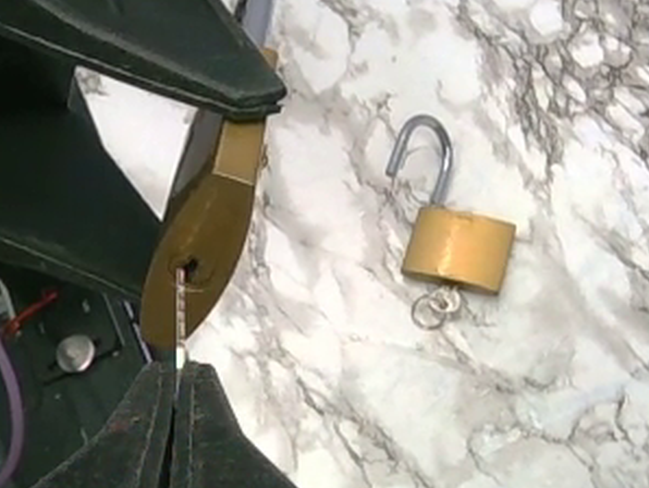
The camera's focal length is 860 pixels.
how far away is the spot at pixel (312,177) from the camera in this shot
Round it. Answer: ~26 inches
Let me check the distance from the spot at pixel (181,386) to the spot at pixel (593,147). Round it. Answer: ~22 inches
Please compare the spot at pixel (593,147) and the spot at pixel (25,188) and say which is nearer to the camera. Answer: the spot at pixel (25,188)
